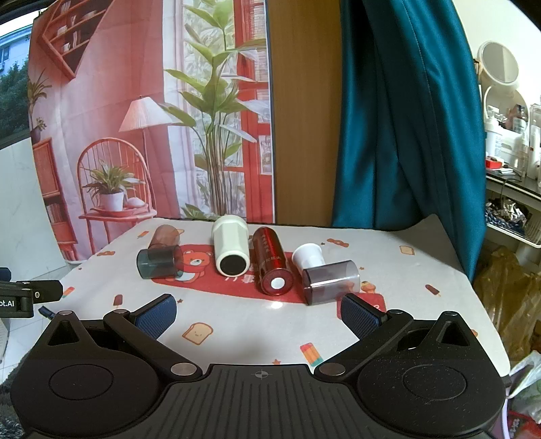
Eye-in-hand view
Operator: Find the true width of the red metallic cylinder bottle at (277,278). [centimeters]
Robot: 5.7
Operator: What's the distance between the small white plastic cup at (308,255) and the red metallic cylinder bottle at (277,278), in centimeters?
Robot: 8.3
